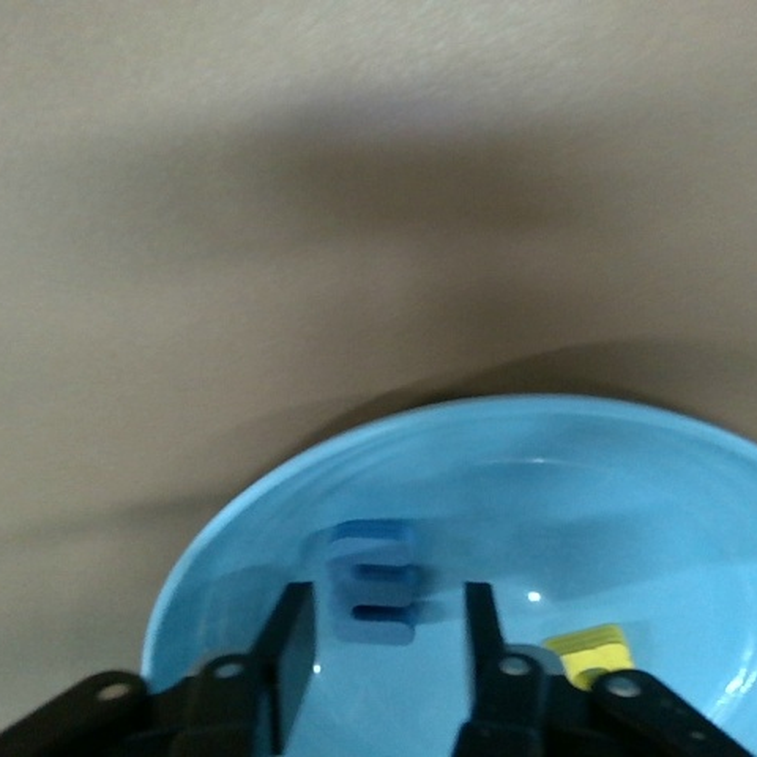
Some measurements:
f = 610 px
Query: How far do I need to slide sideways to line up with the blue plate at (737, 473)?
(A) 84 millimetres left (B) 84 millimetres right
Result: (B)
